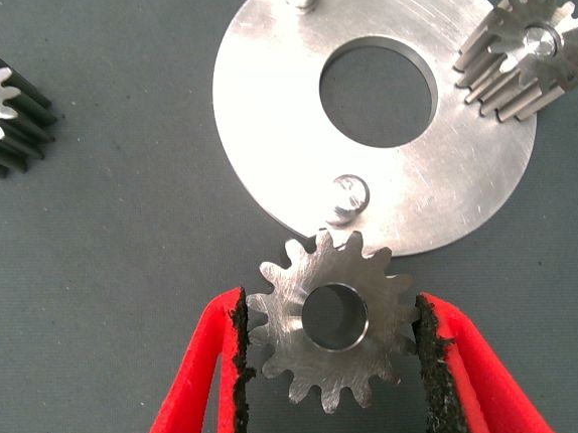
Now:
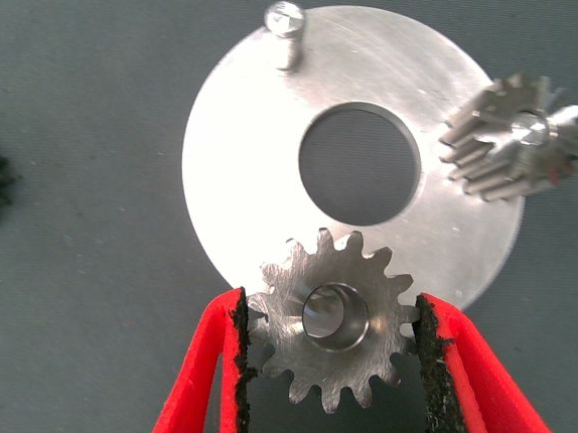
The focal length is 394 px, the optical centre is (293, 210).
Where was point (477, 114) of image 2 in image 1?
[487, 28]
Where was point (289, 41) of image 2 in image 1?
out of view
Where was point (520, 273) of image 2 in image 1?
[537, 192]
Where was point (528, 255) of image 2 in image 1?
[544, 175]
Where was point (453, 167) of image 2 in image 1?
[467, 92]
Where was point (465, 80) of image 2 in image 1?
[474, 12]
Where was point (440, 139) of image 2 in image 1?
[453, 67]
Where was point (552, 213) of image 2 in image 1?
[566, 136]
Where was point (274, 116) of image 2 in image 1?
[295, 51]
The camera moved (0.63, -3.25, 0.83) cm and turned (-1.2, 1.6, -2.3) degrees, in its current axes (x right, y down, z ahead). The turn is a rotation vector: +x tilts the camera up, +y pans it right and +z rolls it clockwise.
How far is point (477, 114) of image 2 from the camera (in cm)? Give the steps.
Match in image 1: (487, 28)
Lens distortion: small
With the camera's turn undone = (487, 28) rotated by (1.2, -1.6, 2.3) degrees = (483, 28)
Shift in y = 28 - 114 = -86 px
Pixels from centre = 28 - 210 = -182 px
Depth = (focal length * move down - pixels from centre * move ahead) / shift = (394 * (-3.25) - (-182) * 0.83) / (-86) = (-1280.5 - (-151.06)) / (-86) = -1129.44 / (-86) = 13.1 cm
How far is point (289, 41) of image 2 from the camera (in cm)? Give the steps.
Match in image 1: out of view, so can't triangulate
Depth by eye: about 13.5 cm
